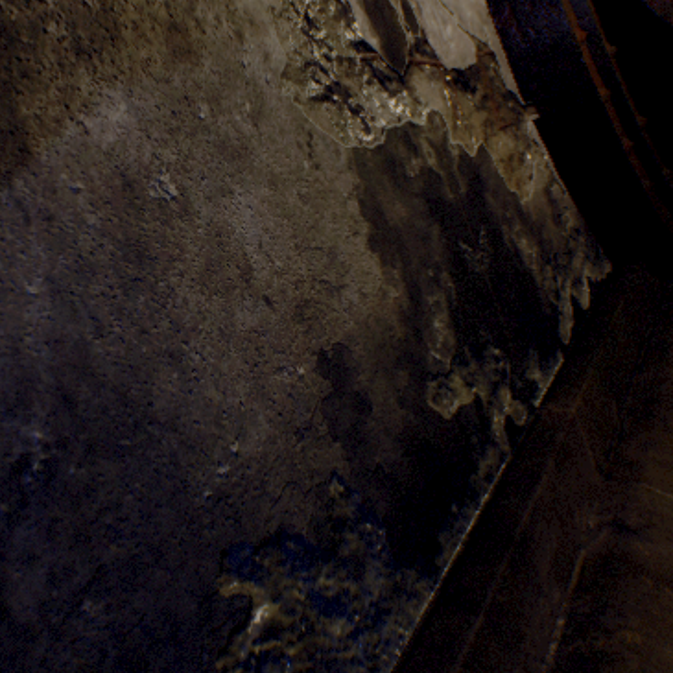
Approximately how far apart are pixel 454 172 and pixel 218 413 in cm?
123

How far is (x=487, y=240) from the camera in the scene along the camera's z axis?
1937mm

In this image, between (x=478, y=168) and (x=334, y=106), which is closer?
(x=334, y=106)

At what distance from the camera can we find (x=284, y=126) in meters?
1.17

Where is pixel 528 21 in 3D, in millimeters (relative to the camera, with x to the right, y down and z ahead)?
(759, -1273, 2378)

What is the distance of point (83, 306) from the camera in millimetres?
791

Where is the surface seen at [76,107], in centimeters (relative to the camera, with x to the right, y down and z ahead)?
(-38, -33, 78)

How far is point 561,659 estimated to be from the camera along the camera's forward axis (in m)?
1.42

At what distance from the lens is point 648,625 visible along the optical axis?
1.49m

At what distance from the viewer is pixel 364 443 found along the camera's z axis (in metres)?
1.22

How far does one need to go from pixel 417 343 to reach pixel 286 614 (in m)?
0.69

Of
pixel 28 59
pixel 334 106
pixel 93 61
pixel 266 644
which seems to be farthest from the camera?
pixel 334 106

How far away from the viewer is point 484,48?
2278 millimetres

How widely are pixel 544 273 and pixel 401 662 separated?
154cm

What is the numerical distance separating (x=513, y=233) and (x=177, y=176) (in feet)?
4.92

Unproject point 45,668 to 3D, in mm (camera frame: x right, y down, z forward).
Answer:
(-377, 422, 769)

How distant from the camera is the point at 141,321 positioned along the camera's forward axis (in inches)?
33.1

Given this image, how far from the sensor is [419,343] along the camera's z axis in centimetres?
147

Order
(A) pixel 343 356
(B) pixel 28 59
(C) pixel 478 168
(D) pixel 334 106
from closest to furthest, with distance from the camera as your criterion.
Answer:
(B) pixel 28 59 → (A) pixel 343 356 → (D) pixel 334 106 → (C) pixel 478 168

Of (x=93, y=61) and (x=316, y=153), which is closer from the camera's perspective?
(x=93, y=61)

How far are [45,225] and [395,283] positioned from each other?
2.81 ft

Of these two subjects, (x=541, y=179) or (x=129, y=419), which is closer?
(x=129, y=419)

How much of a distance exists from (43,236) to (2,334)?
14 centimetres
